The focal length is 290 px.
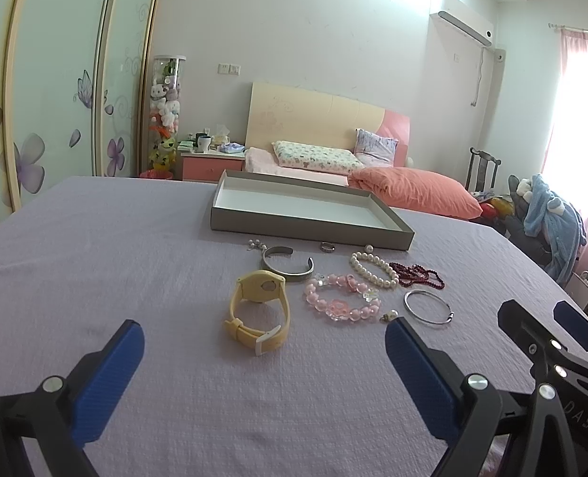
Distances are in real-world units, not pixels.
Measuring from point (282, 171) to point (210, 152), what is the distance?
565 mm

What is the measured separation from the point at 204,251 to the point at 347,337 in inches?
8.01

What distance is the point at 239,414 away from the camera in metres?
0.18

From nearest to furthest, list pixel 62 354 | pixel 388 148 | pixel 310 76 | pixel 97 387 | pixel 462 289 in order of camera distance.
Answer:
pixel 97 387 < pixel 62 354 < pixel 462 289 < pixel 310 76 < pixel 388 148

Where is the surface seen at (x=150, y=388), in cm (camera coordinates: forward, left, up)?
(17.6, 10.4, -11.2)

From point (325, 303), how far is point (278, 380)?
10.7 centimetres

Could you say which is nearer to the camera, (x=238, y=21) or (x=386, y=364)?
(x=386, y=364)

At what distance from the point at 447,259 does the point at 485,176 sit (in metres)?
2.75

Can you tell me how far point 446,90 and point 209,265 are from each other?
10.326ft

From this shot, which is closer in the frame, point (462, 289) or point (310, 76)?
point (462, 289)

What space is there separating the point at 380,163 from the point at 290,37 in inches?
51.46

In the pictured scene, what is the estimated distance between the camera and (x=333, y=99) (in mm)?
2251

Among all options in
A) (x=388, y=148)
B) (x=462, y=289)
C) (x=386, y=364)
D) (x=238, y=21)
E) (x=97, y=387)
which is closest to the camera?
(x=97, y=387)

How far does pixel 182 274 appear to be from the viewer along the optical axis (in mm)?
307

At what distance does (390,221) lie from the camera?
0.54 meters

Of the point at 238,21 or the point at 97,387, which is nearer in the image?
the point at 97,387

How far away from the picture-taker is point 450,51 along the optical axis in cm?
224.6

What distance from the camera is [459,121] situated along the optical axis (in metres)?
2.64

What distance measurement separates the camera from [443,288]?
0.39 meters

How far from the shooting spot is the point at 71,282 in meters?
0.24

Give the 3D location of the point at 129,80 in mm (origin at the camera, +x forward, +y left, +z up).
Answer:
(1559, 1114, 1116)

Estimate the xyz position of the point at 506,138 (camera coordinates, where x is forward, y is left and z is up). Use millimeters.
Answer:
(2372, -2313, 1065)

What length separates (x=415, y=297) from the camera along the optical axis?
0.36 m
